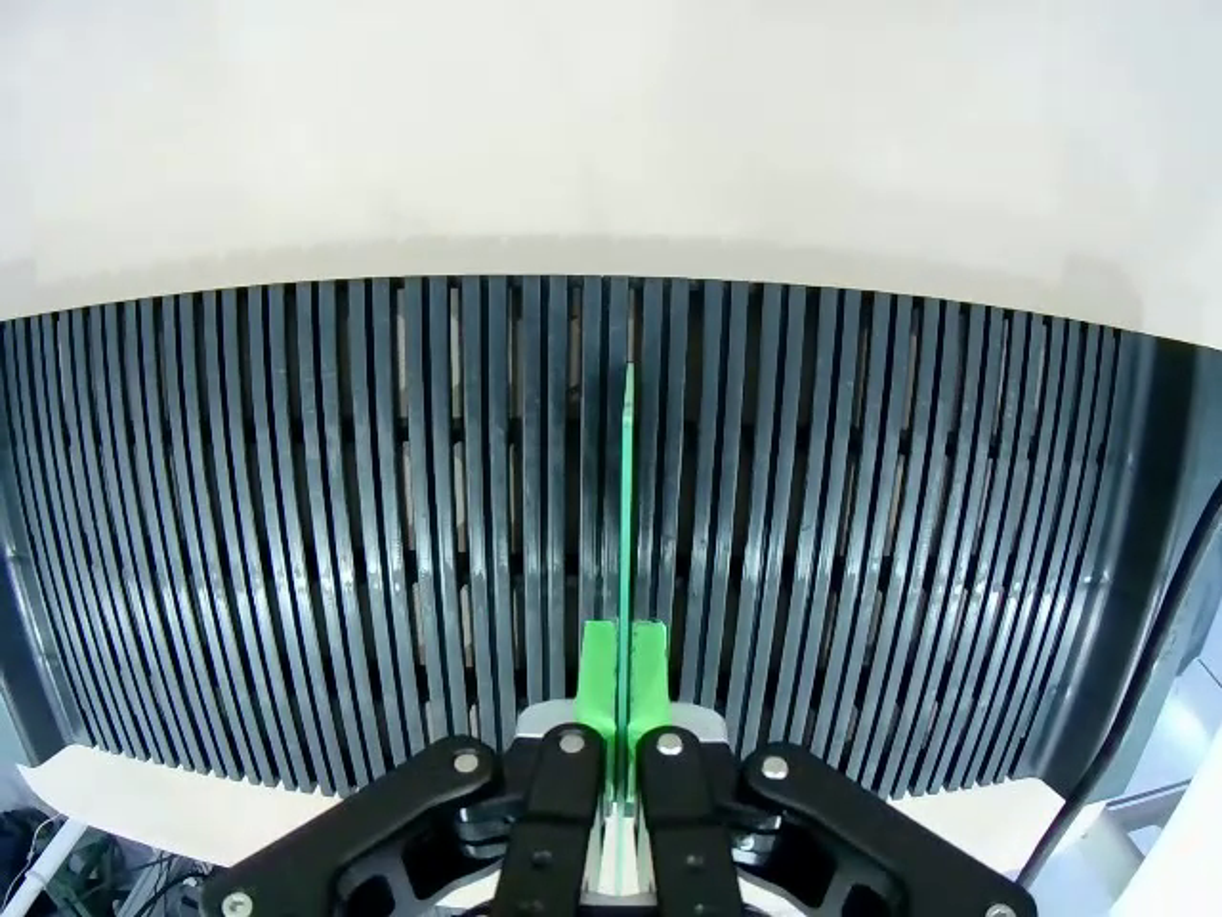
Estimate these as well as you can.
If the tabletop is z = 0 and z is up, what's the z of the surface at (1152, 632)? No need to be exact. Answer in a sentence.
Measured up from the tabletop, the surface at (1152, 632) is at 5 cm.
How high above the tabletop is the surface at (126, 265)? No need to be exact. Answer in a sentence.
Measured up from the tabletop, the surface at (126, 265) is at 0 cm.
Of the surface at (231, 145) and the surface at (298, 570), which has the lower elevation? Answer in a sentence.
The one that's lower is the surface at (231, 145).
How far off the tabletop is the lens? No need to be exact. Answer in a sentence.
The camera is 20 cm above the tabletop.
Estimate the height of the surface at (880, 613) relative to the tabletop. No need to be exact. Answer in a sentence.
Measured up from the tabletop, the surface at (880, 613) is at 2 cm.
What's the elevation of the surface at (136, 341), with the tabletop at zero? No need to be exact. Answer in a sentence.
The surface at (136, 341) is 2 cm above the tabletop.
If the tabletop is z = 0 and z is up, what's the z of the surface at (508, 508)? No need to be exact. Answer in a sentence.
Relative to the tabletop, the height of the surface at (508, 508) is 2 cm.
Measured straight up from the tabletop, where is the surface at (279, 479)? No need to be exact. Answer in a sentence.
The surface at (279, 479) is 2 cm above the tabletop.
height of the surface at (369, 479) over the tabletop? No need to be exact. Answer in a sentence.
The surface at (369, 479) is 2 cm above the tabletop.
